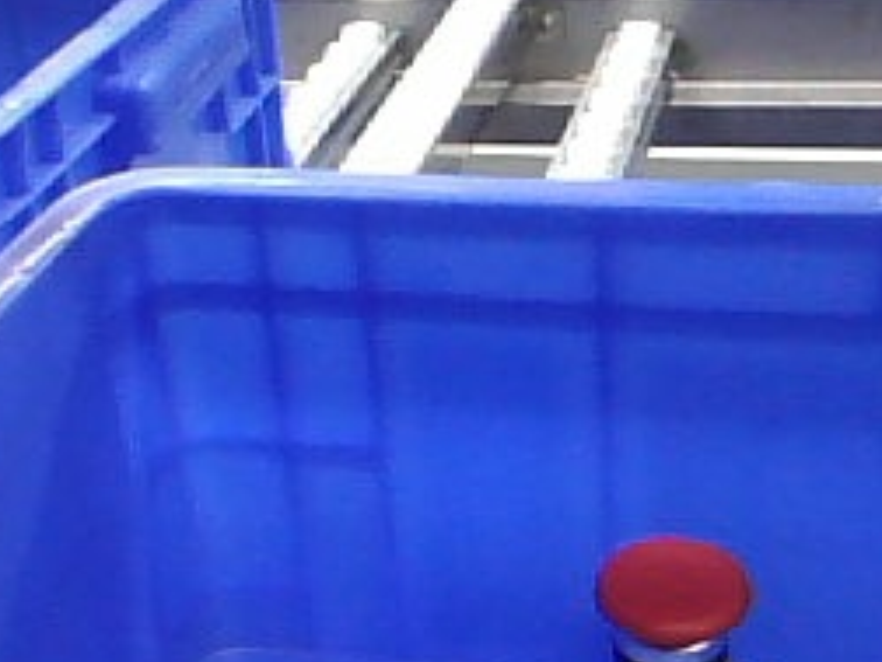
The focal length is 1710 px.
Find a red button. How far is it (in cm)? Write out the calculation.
Position in the image: (670, 590)
Endpoints: (600, 593), (750, 593)
Span in pixels = 750 - 600 = 150 px
Physical span: about 3.6 cm
Depth = focal length * physical span / span in pixels = 1710 * 3.6 / 150 = 41.0 cm
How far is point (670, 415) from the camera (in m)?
0.44
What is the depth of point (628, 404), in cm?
44.2
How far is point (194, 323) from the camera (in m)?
0.47
